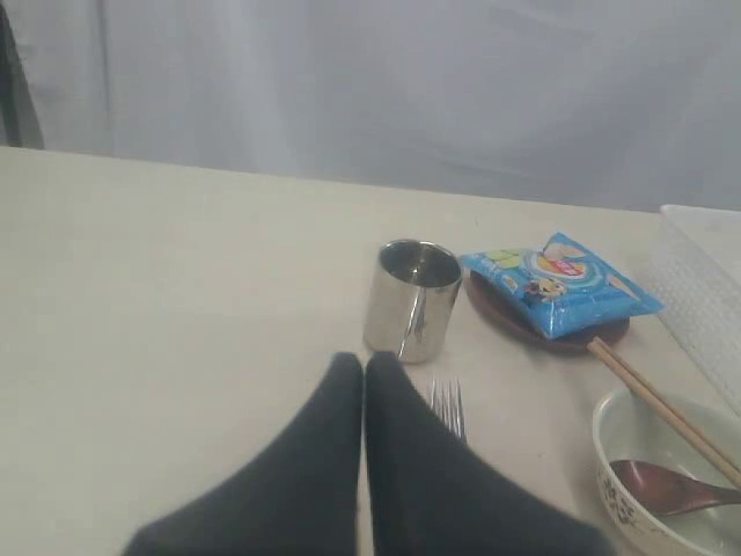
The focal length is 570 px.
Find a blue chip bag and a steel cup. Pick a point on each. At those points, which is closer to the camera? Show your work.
Blue chip bag: at (560, 285), depth ≈ 50.2 cm
Steel cup: at (413, 299), depth ≈ 42.2 cm
Comparison: 42.2 < 50.2
Answer: steel cup
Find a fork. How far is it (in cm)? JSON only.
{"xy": [448, 411], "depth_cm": 42.7}
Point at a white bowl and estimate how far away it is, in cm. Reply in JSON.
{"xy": [631, 434], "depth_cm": 40.4}
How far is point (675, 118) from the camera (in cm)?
110.8
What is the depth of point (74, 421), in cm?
37.4
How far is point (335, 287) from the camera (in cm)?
54.3
